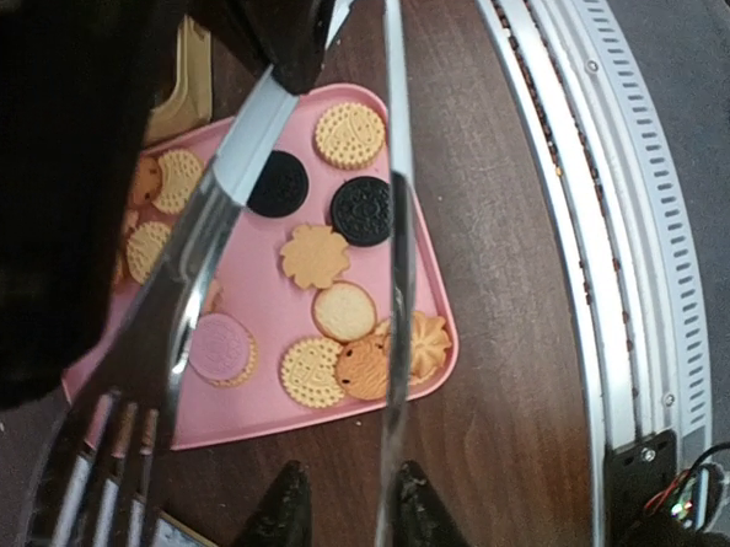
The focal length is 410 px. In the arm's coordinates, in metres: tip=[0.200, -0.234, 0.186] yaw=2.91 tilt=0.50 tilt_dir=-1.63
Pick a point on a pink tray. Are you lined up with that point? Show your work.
Pink tray: pixel (261, 298)
Where the gripper would land: (375, 366)
Error right in the image ≈ -0.079 m
Error up in the image ≈ 0.041 m
Image right, in the arm's axes = (cos(yaw), sin(yaw)) = (cos(2.91), sin(2.91)) = (-0.973, 0.230)
Image up, in the arm's axes = (-sin(yaw), cos(yaw)) = (-0.230, -0.973)
Move = error right × image right + error up × image up = -0.079 × (-0.973, 0.230) + 0.041 × (-0.230, -0.973) = (0.067, -0.058) m
Goal = tip + move = (0.200, -0.234) + (0.067, -0.058) = (0.267, -0.292) m
Length of the move = √(0.067² + (-0.058)²) = 0.089 m
Lined up (within 0.02 m)? 0.089 ≥ 0.02, so no
